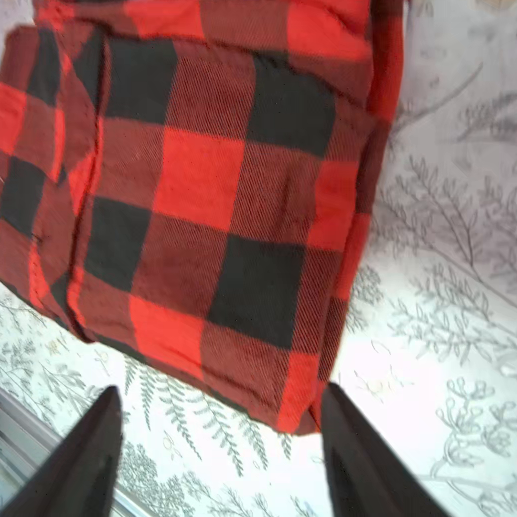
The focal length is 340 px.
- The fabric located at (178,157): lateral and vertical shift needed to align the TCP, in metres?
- Left by 0.019 m; up by 0.038 m.
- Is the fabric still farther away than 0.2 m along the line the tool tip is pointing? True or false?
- False.
